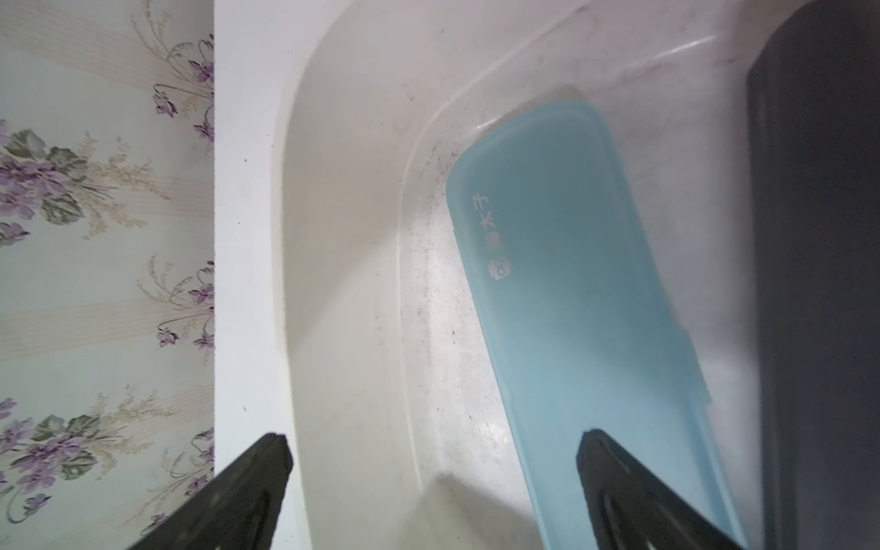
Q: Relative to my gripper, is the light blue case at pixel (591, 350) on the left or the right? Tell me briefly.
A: Going by the photo, right.
